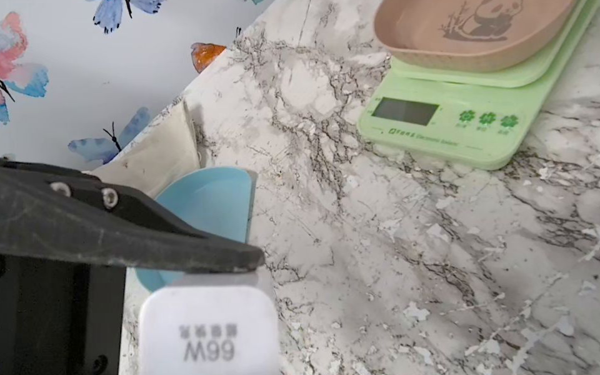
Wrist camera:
From the viewpoint, the spot at pixel (575, 224) is farther than the spot at pixel (184, 240) by approximately 20 centimeters.
The z-distance from the camera to the spot at pixel (417, 235) is 33 centimeters.
The spot at pixel (231, 31) and the spot at pixel (217, 155) differ in depth, and the closer of them is the spot at pixel (217, 155).
